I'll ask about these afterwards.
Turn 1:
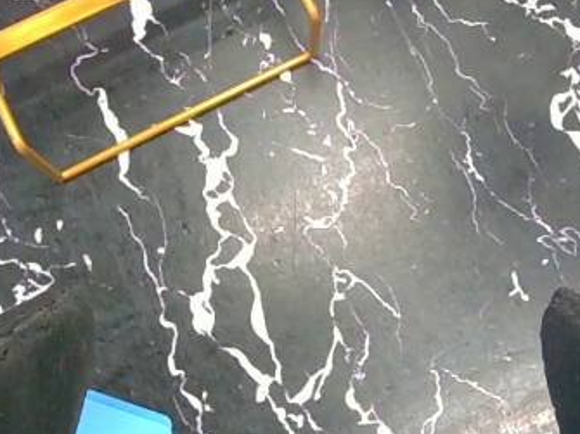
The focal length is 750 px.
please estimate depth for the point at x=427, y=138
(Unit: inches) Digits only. 15
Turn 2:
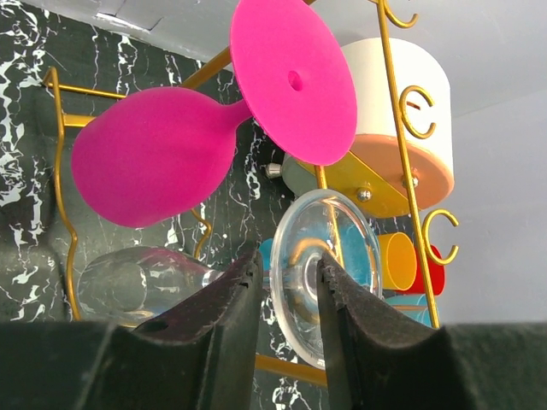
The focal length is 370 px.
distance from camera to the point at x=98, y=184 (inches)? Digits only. 9
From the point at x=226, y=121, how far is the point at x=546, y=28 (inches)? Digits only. 25
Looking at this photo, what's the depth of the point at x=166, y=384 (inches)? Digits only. 2
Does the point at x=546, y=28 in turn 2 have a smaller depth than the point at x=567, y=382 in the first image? No
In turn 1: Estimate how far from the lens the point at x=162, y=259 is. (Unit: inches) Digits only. 15
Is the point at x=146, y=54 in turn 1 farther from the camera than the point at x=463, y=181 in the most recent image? No
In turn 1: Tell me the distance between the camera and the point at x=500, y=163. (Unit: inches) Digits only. 15
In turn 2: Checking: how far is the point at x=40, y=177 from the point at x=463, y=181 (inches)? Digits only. 34
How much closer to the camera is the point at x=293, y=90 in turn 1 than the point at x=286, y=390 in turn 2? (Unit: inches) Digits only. 6
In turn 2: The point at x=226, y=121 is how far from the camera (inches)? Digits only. 7
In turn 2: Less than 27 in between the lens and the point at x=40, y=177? Yes
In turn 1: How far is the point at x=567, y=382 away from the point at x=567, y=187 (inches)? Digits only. 11
